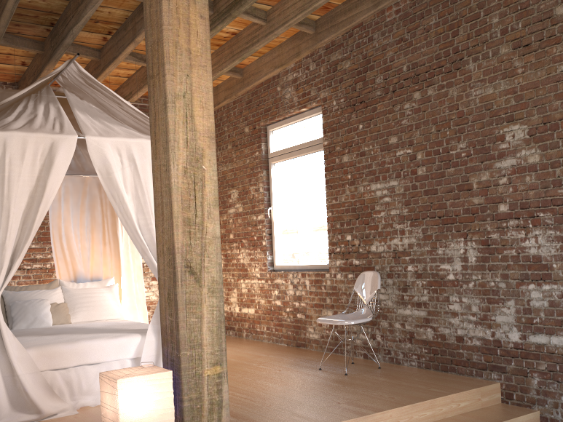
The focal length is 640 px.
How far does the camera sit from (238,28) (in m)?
7.01

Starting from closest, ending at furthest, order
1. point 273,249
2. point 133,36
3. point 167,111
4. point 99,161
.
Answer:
point 167,111 < point 99,161 < point 133,36 < point 273,249

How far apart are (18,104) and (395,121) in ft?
10.5

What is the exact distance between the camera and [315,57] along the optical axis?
276 inches

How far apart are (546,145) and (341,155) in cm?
243

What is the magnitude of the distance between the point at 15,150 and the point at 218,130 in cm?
435

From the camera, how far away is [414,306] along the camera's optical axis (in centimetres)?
570

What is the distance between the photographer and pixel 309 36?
702 centimetres

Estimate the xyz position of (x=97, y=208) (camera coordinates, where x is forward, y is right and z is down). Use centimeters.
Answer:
(737, -206, -2)

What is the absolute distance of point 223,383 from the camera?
3.69m

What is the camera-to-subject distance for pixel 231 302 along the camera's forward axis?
8.74 m

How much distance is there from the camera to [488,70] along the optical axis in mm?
5025

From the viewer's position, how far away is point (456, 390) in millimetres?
4713

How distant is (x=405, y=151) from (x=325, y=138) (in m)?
1.26

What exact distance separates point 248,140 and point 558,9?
14.7ft

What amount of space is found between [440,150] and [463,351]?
171cm

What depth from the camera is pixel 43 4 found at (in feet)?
20.3

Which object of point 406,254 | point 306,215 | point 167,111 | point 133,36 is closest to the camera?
point 167,111

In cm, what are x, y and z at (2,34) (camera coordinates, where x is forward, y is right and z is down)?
(611, -251, -158)

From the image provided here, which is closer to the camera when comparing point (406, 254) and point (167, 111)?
point (167, 111)

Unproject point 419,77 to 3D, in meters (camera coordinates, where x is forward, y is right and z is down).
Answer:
(5.67, 1.21, -1.16)

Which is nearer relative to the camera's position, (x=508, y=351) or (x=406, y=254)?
(x=508, y=351)

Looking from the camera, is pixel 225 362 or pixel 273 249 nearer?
pixel 225 362
